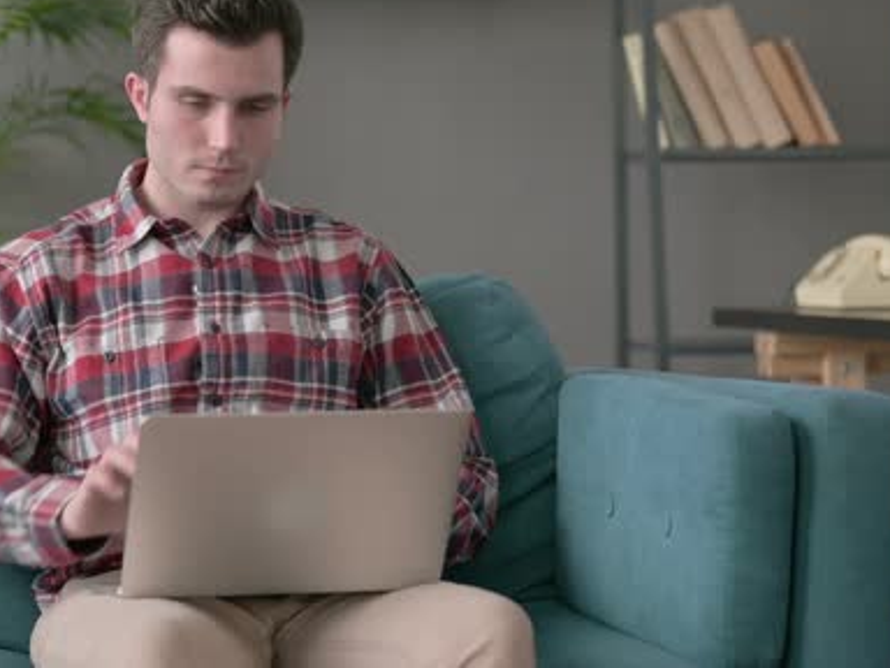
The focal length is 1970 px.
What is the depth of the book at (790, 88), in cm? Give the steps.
Edges: (760, 40), (814, 146)
Physical size ~ 23.4 cm
Size in the image = sqrt((814 - 760)**2 + (146 - 40)**2) = 119 px
Depth = focal length * physical size / size in the image = 1970 * 23.4 / 119 = 387.4 cm
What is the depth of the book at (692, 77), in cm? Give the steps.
Edges: (658, 21), (719, 149)
Physical size ~ 27.7 cm
Size in the image = sqrt((719 - 658)**2 + (149 - 21)**2) = 142 px
Depth = focal length * physical size / size in the image = 1970 * 27.7 / 142 = 384.3 cm
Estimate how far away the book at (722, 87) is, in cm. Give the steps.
Edges: (684, 10), (751, 148)
Physical size ~ 29.9 cm
Size in the image = sqrt((751 - 684)**2 + (148 - 10)**2) = 153 px
Depth = focal length * physical size / size in the image = 1970 * 29.9 / 153 = 385.0 cm
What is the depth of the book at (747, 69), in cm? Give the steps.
Edges: (715, 6), (779, 148)
Physical size ~ 30.4 cm
Size in the image = sqrt((779 - 715)**2 + (148 - 6)**2) = 156 px
Depth = focal length * physical size / size in the image = 1970 * 30.4 / 156 = 383.9 cm
